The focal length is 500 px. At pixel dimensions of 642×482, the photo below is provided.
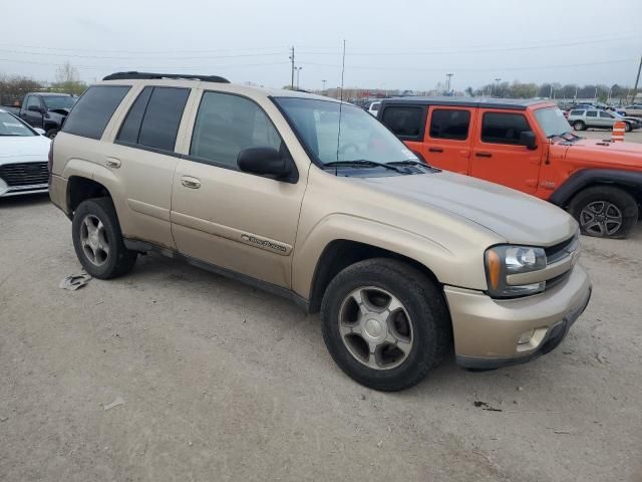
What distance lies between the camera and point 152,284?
15.0 ft

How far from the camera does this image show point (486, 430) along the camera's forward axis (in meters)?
2.71

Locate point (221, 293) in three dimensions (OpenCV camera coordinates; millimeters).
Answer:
(-884, 466, 4414)

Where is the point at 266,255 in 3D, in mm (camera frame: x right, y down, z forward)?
(-372, 99, 3393)

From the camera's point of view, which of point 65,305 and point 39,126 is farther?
point 39,126

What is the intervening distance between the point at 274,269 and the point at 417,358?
3.79ft

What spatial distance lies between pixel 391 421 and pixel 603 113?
39825mm

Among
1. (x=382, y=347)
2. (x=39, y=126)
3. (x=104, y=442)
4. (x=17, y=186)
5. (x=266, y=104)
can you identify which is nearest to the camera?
(x=104, y=442)

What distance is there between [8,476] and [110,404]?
61cm

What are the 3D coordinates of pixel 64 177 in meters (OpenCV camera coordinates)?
(-2.39, -0.59, 4.66)

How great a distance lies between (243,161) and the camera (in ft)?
10.1

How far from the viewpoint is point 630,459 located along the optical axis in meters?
2.50

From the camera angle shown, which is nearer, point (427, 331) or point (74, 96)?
point (427, 331)

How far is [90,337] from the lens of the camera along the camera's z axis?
3539 mm

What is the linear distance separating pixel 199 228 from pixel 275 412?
5.08 feet

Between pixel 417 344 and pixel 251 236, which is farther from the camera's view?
pixel 251 236

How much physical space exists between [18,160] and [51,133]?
7668 millimetres

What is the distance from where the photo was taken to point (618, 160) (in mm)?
6562

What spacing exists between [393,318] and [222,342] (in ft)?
4.34

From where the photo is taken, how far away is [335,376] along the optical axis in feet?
10.4

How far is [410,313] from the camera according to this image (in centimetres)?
276

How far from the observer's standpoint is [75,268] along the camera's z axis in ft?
16.2

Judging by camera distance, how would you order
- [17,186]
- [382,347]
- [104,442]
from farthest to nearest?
[17,186], [382,347], [104,442]
